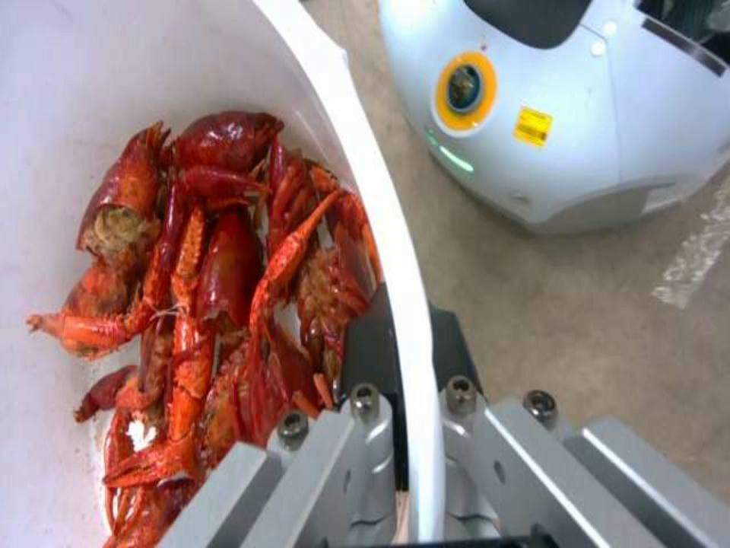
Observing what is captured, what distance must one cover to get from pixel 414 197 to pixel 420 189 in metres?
0.016

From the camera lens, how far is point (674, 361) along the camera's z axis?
0.572 meters

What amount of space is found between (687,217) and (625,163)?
9.42 inches

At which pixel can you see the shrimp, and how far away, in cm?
(220, 304), 16.1 cm

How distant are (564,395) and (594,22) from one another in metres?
0.439

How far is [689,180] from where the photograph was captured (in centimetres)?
46.0

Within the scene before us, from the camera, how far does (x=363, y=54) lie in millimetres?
853

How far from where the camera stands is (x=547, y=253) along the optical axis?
2.167 feet

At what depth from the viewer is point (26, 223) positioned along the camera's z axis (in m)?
0.185

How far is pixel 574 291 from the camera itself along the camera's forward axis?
2.095 ft

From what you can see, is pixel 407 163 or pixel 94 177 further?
pixel 407 163

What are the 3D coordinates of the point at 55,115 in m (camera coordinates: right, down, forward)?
(-0.145, -0.056, 0.173)

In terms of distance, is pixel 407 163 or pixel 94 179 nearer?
pixel 94 179

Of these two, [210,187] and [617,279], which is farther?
[617,279]

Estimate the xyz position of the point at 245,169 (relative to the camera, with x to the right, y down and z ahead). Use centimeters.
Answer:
(-5.2, -3.4, 16.4)

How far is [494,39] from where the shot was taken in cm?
47.4

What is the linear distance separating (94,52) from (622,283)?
711 mm

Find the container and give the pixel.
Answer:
(357, 159)

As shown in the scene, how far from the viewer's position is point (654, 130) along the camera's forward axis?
0.422 metres
